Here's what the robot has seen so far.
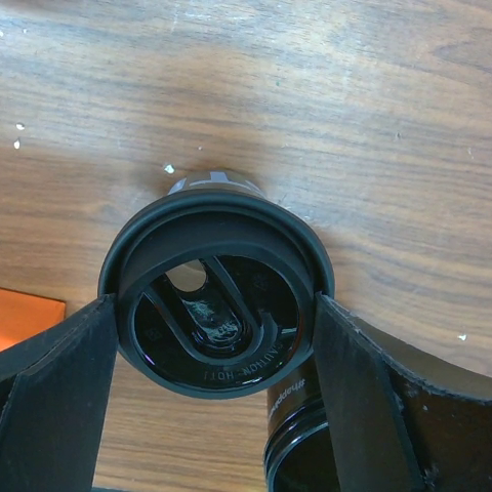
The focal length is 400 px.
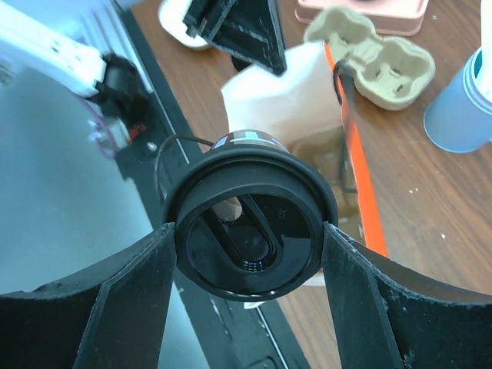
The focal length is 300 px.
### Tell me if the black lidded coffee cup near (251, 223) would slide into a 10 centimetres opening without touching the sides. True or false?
true

